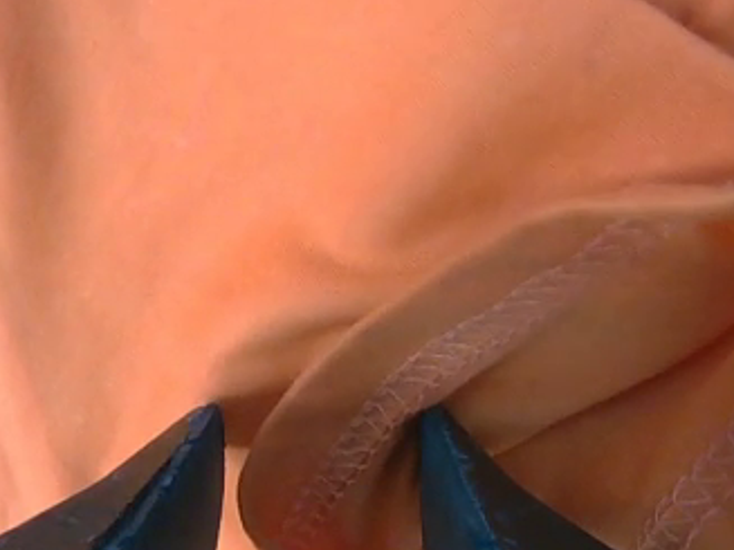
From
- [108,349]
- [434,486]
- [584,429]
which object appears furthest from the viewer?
[108,349]

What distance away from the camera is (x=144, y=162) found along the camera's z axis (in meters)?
0.152

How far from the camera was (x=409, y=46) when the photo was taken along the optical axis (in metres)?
0.131

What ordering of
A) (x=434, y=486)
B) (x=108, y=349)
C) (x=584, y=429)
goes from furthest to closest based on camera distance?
(x=108, y=349)
(x=584, y=429)
(x=434, y=486)

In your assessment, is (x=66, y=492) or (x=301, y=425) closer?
(x=301, y=425)

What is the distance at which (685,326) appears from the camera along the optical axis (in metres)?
0.132

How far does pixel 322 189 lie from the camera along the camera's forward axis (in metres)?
0.141

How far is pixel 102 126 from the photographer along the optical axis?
5.97 inches

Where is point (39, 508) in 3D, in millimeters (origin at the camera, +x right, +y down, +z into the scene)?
(-68, 48, 178)

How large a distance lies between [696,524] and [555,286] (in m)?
0.041

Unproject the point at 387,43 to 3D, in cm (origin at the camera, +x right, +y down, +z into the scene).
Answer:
(0.3, -3.4, 13.2)

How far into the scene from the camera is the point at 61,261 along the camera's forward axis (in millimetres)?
161

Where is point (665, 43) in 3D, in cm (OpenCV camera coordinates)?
(4.0, -3.1, 12.2)

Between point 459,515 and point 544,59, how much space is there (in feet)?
0.213

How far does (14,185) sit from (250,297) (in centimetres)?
4.8

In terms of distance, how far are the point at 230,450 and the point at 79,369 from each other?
0.036m

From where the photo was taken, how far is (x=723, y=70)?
12.1 centimetres

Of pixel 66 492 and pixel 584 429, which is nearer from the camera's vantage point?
pixel 584 429

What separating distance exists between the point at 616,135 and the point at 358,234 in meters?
0.041

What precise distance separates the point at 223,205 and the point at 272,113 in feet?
0.059

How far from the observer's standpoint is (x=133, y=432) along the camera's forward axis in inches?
6.61

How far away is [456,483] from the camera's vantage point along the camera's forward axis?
108 millimetres

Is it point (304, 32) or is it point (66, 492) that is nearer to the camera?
point (304, 32)
